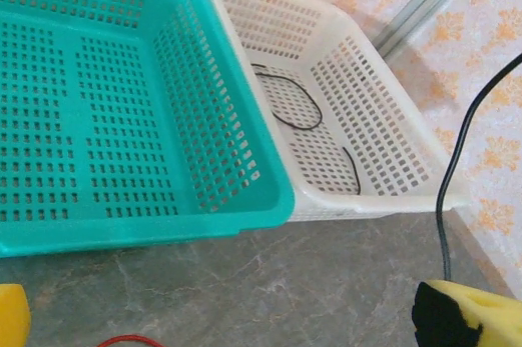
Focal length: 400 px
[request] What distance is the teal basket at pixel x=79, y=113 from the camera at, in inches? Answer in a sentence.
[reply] The range from the camera to the teal basket is 15.3 inches.
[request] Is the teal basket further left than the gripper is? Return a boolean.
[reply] true
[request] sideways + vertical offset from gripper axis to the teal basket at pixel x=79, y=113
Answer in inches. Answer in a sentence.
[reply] To line the gripper up with the teal basket at pixel x=79, y=113 in its own frame, it should move 5.4 inches to the left and 2.3 inches down.
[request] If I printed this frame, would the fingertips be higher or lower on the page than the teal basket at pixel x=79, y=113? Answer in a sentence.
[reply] The fingertips are lower in the frame.
